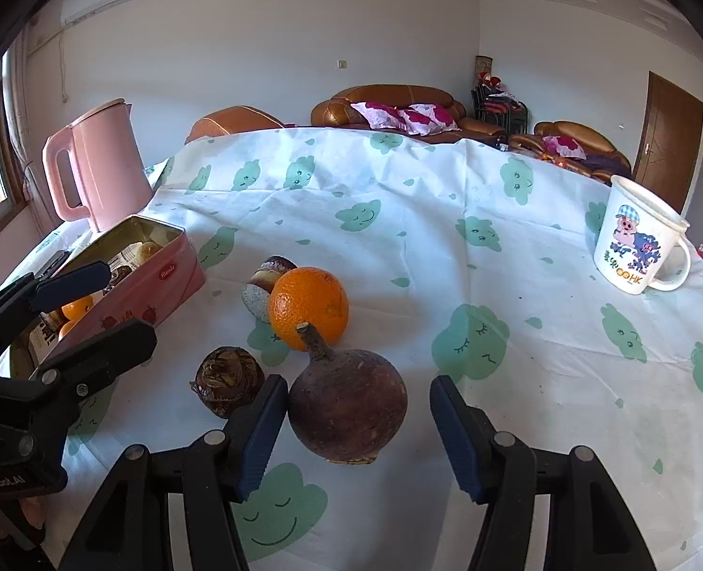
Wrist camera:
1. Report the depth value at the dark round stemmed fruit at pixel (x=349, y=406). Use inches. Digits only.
3.7
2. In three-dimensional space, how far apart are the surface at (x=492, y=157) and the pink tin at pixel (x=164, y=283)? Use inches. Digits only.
14.7
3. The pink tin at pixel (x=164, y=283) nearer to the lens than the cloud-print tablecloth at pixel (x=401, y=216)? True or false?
True
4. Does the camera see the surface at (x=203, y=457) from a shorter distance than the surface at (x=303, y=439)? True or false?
True
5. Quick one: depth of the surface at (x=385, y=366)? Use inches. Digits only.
4.3
